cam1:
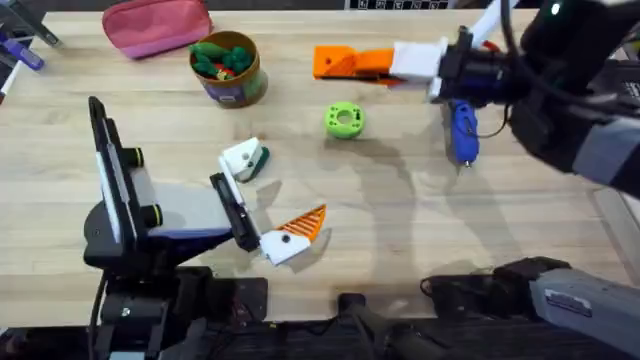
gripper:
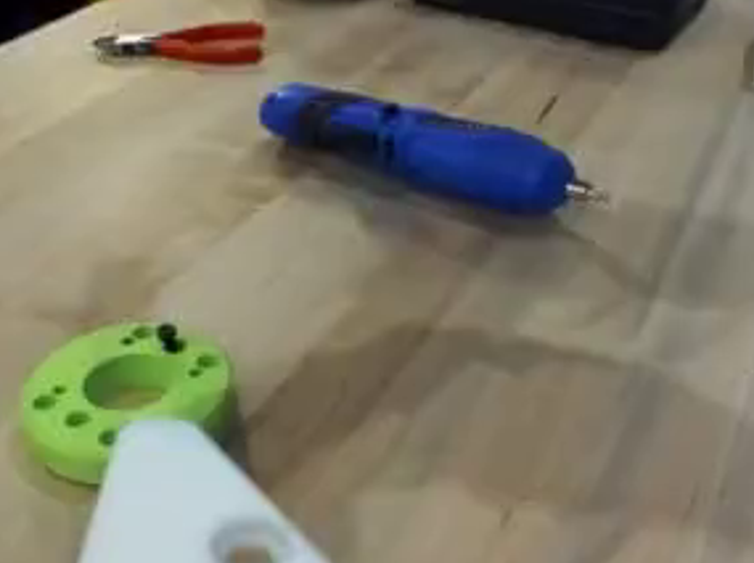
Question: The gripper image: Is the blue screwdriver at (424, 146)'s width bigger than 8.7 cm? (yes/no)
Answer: No

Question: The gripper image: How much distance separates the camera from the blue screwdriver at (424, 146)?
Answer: Approximately 55.7 cm

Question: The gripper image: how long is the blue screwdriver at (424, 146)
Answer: Approximately 22.0 cm

